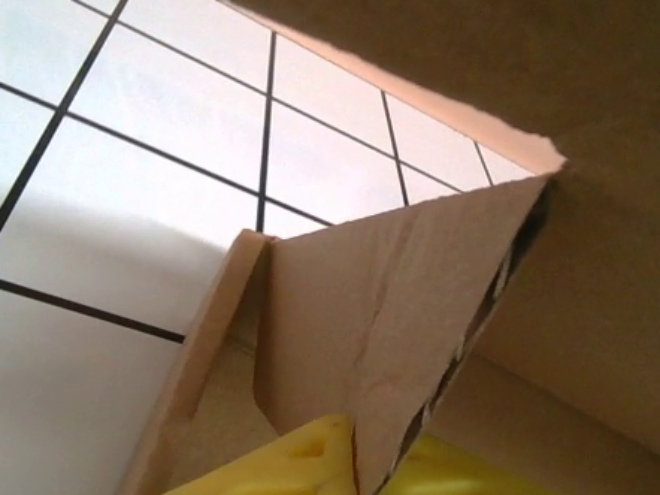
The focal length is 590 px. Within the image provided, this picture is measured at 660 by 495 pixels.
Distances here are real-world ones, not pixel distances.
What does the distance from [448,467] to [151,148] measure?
24.1 centimetres

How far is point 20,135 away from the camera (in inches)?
9.54

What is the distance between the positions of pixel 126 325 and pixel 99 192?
0.065 metres

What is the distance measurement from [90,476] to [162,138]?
6.61 inches

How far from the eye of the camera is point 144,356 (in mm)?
207

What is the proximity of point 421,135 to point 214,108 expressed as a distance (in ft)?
0.627

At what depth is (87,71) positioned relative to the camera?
29.3cm

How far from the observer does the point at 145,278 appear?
229 mm

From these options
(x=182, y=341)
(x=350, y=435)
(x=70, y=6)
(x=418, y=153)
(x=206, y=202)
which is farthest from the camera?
(x=418, y=153)

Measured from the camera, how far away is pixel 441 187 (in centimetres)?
42.2

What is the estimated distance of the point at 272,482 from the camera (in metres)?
0.072

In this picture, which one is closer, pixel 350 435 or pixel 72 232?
pixel 350 435

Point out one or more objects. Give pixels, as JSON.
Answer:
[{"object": "paper box", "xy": [380, 317]}]

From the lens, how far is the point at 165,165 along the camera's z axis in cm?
27.8

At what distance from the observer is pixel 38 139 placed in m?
0.245

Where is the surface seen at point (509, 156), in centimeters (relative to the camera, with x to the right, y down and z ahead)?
(17.0, -8.6, 55.1)

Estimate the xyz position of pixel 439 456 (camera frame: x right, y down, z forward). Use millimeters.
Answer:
(14, 27, 77)

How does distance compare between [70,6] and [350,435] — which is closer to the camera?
[350,435]
